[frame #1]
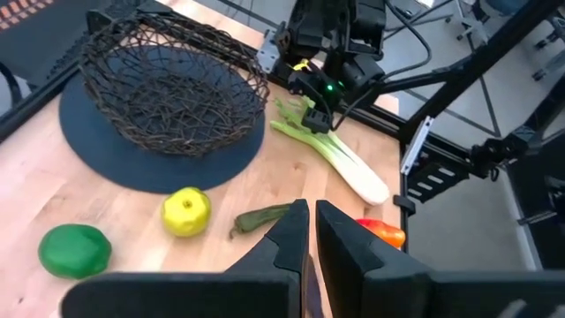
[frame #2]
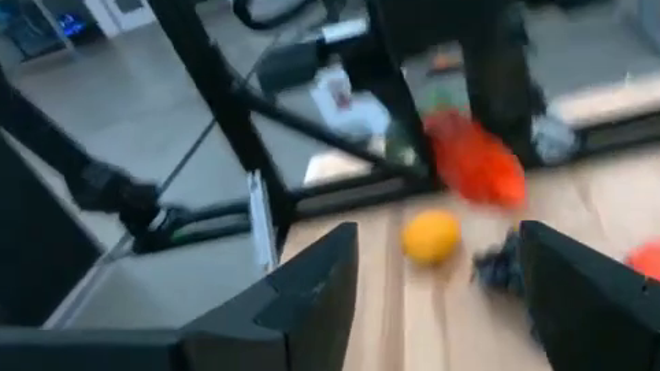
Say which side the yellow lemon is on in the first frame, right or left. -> left
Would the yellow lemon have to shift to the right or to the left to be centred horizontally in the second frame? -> left
